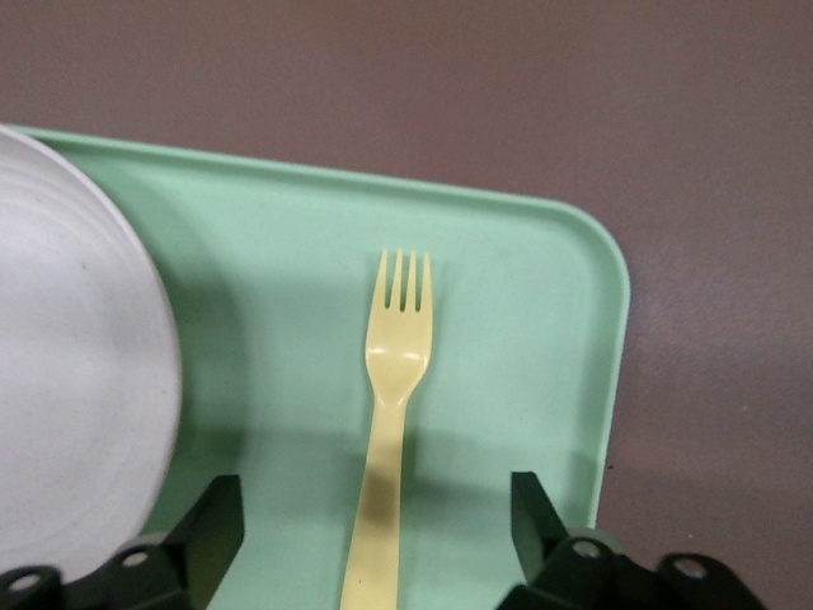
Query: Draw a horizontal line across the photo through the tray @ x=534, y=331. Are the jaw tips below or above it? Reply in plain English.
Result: The jaw tips appear below the tray @ x=534, y=331 in the photo.
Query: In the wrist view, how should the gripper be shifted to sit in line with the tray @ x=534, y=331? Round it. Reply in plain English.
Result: 6 cm to the right and 5 cm up, roughly.
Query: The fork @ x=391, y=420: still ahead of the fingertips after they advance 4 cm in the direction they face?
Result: No
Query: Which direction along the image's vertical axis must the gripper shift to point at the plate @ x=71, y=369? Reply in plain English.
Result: Head up to aim at the plate @ x=71, y=369.
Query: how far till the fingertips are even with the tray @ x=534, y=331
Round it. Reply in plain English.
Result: Still 3 cm.
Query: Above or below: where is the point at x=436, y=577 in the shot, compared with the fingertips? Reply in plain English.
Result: The point at x=436, y=577 appears below the fingertips in the shot.
